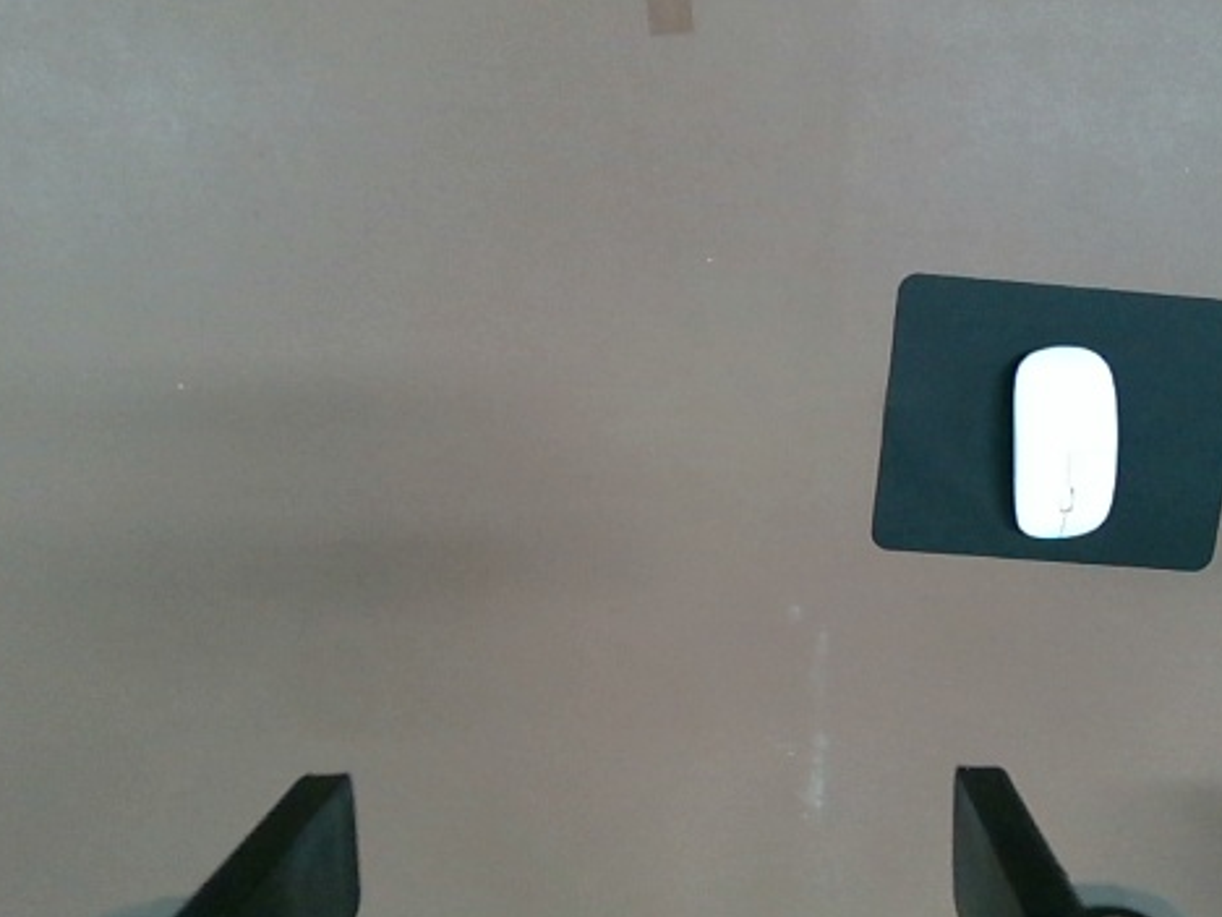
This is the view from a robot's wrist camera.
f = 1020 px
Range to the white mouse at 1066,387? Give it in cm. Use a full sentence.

From the lens, the white mouse at 1066,387 is about 56.4cm away.

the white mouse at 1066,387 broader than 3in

no

